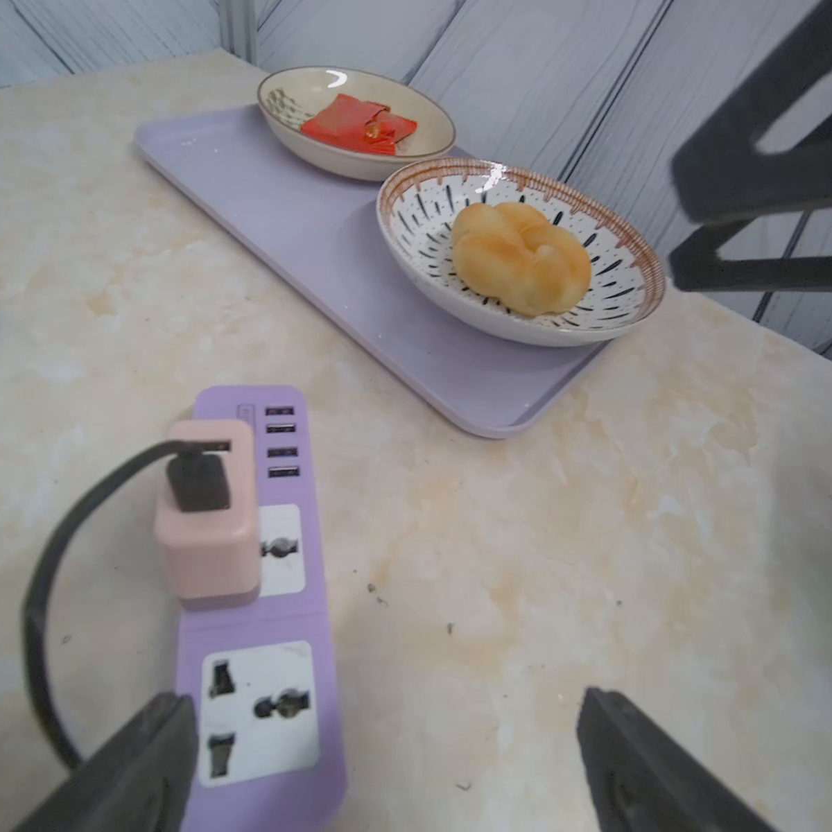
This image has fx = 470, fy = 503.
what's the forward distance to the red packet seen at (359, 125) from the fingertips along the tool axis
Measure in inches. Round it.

16 inches

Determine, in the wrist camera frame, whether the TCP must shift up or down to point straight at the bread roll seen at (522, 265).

Up

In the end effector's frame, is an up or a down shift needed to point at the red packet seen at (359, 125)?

Up

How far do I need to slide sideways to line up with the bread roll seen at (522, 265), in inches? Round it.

Right: 4 inches

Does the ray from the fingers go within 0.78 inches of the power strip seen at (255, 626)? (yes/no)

No

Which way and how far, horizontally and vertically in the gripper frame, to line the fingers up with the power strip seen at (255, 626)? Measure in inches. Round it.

Left: 1 inch and down: 1 inch

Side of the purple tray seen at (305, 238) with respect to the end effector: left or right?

Left

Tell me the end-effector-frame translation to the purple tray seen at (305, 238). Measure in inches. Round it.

Left: 2 inches, up: 2 inches and forward: 11 inches

